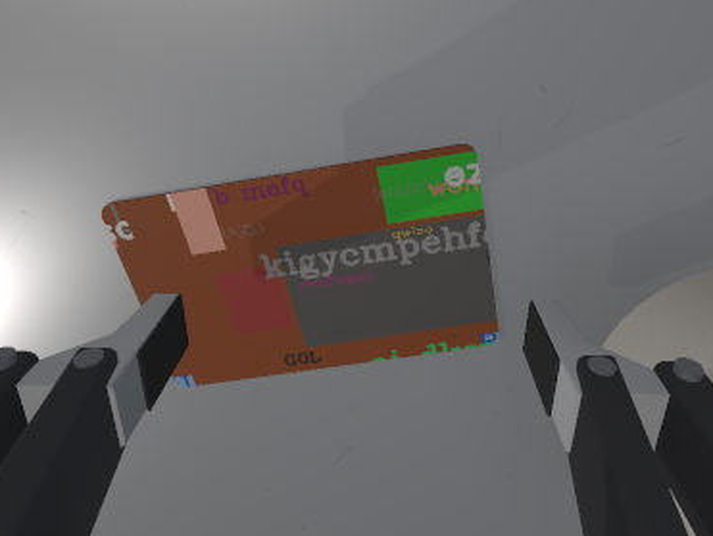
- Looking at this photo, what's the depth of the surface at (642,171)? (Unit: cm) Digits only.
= 10.4
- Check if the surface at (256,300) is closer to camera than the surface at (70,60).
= No
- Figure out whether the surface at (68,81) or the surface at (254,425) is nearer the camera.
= surface at (68,81)
